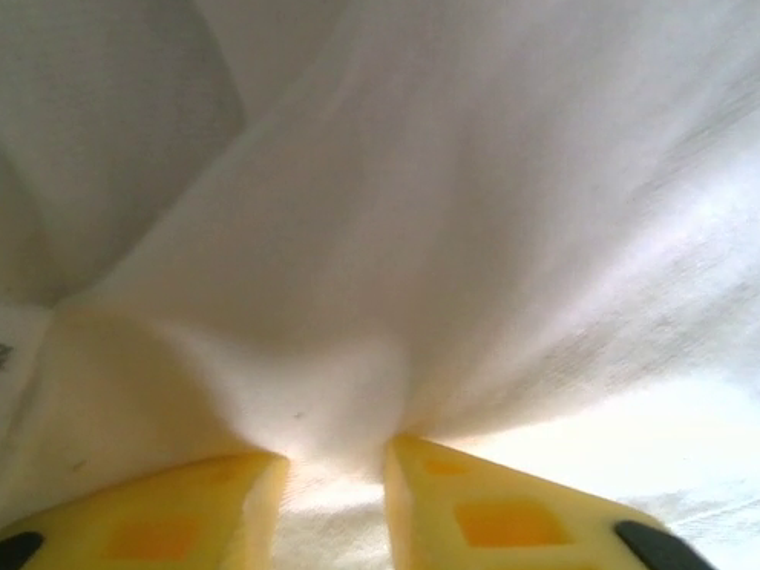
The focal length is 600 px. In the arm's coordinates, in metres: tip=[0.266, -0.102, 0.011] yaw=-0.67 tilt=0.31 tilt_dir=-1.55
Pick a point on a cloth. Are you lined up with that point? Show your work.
Cloth: pixel (348, 163)
Where the gripper would land: (326, 462)
Offset right in the picture ~ 0.002 m
Offset up in the picture ~ 0.056 m
Picture right, in the arm's axes = (cos(yaw), sin(yaw)) = (cos(-0.67), sin(-0.67)) = (0.784, -0.621)
Picture up, in the arm's axes = (-sin(yaw), cos(yaw)) = (0.621, 0.784)
Move = offset right * picture right + offset up * picture up = 0.002 * (0.784, -0.621) + 0.056 * (0.621, 0.784) = (0.036, 0.043) m
Target = tip + move = (0.266, -0.102) + (0.036, 0.043) = (0.302, -0.059) m
Distance to move = sqrt(0.036**2 + 0.043**2) = 0.056 m
Lined up (within 0.02 m)? 0.056 >= 0.02, so no
